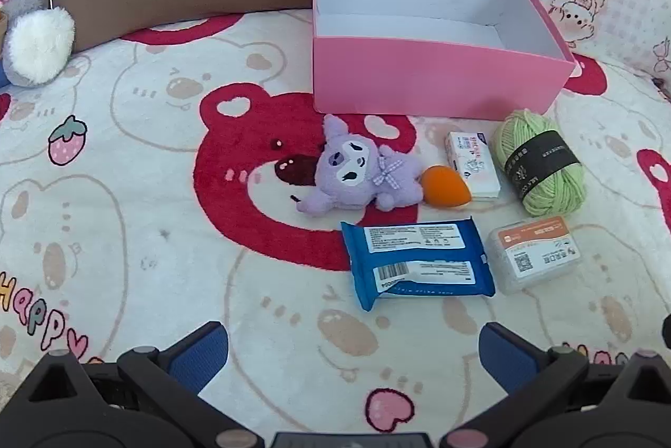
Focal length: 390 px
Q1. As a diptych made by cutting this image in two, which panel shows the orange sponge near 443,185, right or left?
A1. Right.

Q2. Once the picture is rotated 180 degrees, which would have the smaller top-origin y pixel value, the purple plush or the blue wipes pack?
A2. The blue wipes pack.

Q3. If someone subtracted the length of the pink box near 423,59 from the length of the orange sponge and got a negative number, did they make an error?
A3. No.

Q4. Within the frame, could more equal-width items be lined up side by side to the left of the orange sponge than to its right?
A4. Yes.

